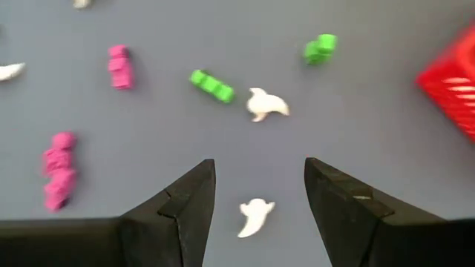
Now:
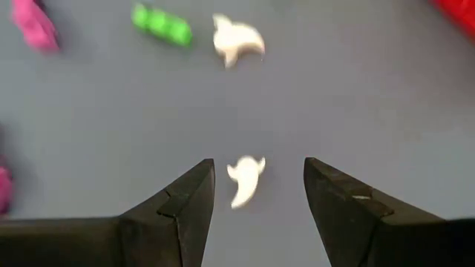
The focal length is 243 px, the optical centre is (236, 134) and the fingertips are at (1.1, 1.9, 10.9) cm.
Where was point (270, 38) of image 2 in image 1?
[294, 106]
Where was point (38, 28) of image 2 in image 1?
[123, 74]
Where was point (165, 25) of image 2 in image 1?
[214, 88]
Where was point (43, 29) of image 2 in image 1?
[126, 75]
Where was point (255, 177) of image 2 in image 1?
[263, 214]
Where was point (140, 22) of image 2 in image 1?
[196, 83]
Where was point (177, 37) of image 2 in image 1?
[221, 98]
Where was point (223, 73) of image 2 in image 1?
[250, 126]
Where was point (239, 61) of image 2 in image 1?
[266, 119]
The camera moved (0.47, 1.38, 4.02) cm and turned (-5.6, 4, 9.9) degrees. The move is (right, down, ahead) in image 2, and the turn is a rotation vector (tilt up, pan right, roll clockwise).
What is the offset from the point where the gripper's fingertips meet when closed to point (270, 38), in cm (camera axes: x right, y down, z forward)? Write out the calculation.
In image 1: (294, 106)
Lens distortion: small
Without the rotation = (294, 106) rotated by (5.6, -4, -9.9) degrees = (270, 74)
Shift in y = 74 − 38 = 36 px
Pixels from centre = 74 − 134 = -60 px
Depth = (focal length × move down − pixels from centre × move ahead) / shift = (243 × 1.38 − (-60) × 4.02) / 36 = (335.34 − (-241.2)) / 36 = 576.54 / 36 = 16.0 cm
Right of the camera = (x − centre x) × depth / focal length = (270 − 236) × 16.0 / 243 = 2.2 cm
Down from the camera = (y − centre y) × depth / focal length = (38 − 134) × 16.0 / 243 = -6.3 cm
Offset = (right, down, depth) − fingertips = (2.2, -6.3, 16.0) − (1.1, 1.9, 10.9) = (1.1, -8.2, 5.1) cm
Between the fingers? no
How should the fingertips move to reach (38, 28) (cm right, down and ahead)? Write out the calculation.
In image 1: (123, 74)
Lens distortion: small
Without the rotation = (123, 74) rotated by (5.6, -4, -9.9) degrees = (87, 69)
Shift in x = 87 − 38 = 49 px
Pixels from centre = 87 − 236 = -149 px
Depth = (focal length × move right − pixels from centre × move ahead) / shift = (243 × 0.47 − (-149) × 4.02) / 49 = (114.21 − (-598.98)) / 49 = 713.19 / 49 = 14.6 cm
Right of the camera = (x − centre x) × depth / focal length = (38 − 236) × 14.6 / 243 = -11.9 cm
Down from the camera = (y − centre y) × depth / focal length = (28 − 134) × 14.6 / 243 = -6.4 cm
Offset = (right, down, depth) − fingertips = (-11.9, -6.4, 14.6) − (1.1, 1.9, 10.9) = (-13.0, -8.3, 3.7) cm
Between the fingers? no
